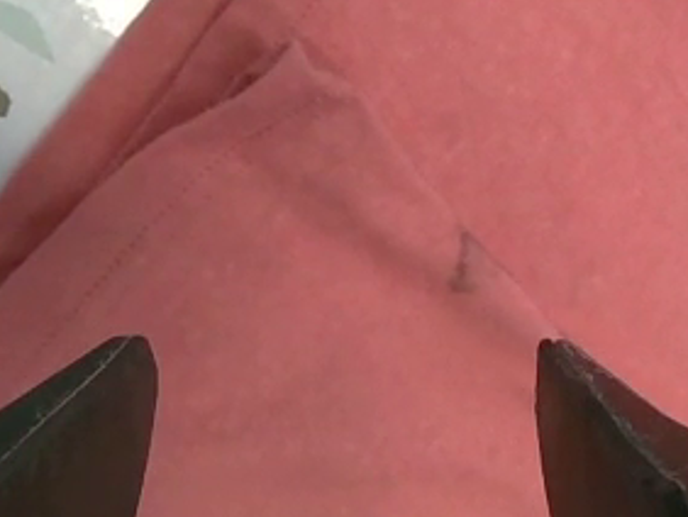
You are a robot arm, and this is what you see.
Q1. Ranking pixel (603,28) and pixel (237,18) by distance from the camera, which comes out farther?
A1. pixel (603,28)

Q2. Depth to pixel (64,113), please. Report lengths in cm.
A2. 19.2

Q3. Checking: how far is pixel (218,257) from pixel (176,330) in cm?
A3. 1.9

